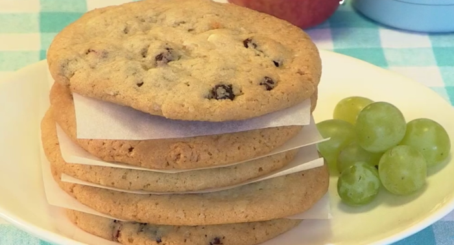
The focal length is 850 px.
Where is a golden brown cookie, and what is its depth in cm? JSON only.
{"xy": [203, 205], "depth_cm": 29.8}
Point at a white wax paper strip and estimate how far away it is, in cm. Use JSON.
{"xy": [76, 205], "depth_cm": 30.9}
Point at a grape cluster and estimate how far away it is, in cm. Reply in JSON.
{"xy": [379, 150], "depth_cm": 33.4}
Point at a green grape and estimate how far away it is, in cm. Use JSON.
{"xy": [336, 140], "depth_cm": 34.8}
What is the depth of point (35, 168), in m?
0.335
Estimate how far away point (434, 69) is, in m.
0.466
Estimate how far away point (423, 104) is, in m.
0.368
